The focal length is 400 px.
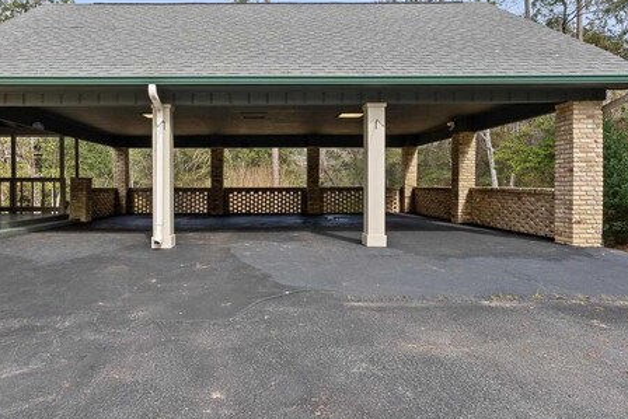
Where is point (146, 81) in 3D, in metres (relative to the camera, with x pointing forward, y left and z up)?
(5.82, 2.60, 1.98)

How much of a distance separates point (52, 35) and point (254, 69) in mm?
4603

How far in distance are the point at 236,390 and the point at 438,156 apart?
79.1 ft

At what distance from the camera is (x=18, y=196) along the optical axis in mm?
11813

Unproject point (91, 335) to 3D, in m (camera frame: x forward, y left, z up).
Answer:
(3.19, 1.86, -1.05)

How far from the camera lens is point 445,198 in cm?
1260

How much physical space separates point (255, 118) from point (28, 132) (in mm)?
5483

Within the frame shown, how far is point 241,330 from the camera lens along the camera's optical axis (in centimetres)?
344

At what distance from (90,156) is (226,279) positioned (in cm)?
2017

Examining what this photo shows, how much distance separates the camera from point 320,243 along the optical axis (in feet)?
24.8

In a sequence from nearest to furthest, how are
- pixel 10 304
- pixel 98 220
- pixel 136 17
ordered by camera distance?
1. pixel 10 304
2. pixel 136 17
3. pixel 98 220

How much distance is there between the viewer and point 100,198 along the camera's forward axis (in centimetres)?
1212

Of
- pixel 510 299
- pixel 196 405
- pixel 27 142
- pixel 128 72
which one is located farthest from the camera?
pixel 27 142

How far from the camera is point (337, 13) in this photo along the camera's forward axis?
33.0ft

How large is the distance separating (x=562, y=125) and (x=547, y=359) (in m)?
5.68

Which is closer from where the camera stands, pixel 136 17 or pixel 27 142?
pixel 136 17

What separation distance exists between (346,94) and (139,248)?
14.6ft

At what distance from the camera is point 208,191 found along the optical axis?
45.3 ft

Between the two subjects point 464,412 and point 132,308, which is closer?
point 464,412

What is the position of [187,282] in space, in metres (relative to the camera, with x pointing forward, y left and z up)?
(4.76, 1.56, -0.88)

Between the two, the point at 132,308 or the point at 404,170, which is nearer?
the point at 132,308

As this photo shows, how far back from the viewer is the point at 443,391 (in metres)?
2.63

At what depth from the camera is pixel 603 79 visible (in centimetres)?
662
